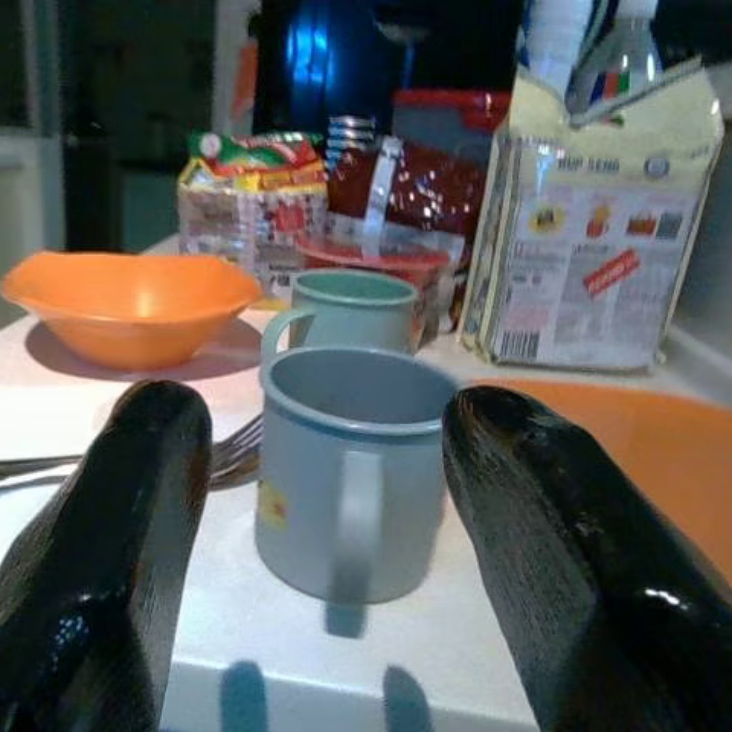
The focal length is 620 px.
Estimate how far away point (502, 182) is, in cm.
48.6
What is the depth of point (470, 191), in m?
0.531
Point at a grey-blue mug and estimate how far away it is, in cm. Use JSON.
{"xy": [353, 465], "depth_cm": 20.6}
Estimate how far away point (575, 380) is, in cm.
48.0
